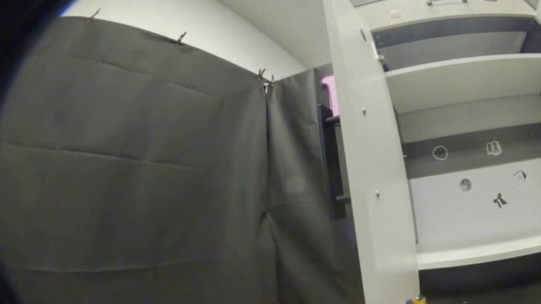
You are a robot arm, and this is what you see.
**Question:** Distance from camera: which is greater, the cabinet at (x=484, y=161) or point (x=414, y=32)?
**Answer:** Point (x=414, y=32)

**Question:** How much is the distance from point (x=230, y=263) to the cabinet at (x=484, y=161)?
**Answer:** 83.9 cm

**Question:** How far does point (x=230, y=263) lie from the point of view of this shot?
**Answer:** 73.1 cm

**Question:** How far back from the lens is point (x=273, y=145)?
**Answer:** 100.5 cm

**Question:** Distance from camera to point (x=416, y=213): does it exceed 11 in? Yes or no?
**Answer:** Yes

